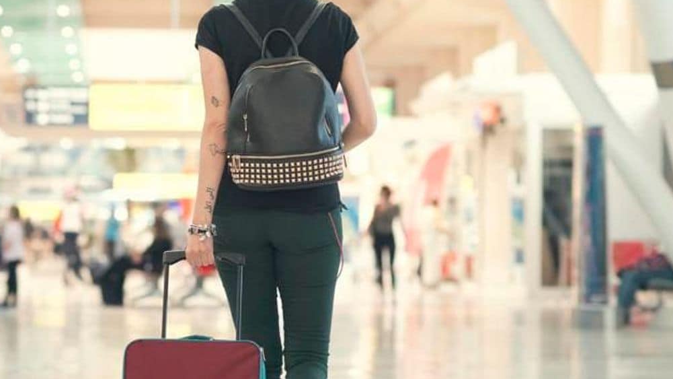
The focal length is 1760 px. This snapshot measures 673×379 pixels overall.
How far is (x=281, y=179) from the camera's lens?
4.37m

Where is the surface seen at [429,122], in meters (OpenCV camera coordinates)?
(2.02, -1.45, 38.52)

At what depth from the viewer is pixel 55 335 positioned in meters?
15.5

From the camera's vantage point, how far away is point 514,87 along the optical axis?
28.9m

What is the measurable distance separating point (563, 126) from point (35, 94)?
1734 centimetres

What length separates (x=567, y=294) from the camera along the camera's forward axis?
1125 inches

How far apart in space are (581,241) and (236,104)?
14479mm

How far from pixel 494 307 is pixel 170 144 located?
32.6 meters

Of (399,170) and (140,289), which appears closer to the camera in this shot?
(140,289)

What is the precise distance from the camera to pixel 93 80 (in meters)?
46.4

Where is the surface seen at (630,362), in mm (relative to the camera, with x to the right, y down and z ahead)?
(2091, 1227, 12606)

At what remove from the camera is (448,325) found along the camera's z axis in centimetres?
1831

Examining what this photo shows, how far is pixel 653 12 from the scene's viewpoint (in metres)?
16.1

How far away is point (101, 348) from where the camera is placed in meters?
13.6

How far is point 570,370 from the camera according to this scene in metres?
11.7

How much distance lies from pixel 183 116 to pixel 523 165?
336 inches

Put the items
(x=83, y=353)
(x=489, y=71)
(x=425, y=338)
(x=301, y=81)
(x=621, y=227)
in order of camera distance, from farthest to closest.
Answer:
(x=489, y=71) → (x=621, y=227) → (x=425, y=338) → (x=83, y=353) → (x=301, y=81)

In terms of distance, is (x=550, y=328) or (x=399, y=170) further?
(x=399, y=170)

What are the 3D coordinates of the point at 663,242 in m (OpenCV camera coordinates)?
(3.29, 0.53, 17.85)

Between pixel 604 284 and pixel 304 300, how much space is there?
14107mm

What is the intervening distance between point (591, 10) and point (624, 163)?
1700cm

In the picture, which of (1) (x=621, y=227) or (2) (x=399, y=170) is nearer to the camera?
(1) (x=621, y=227)

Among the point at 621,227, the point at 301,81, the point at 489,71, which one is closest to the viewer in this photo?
the point at 301,81
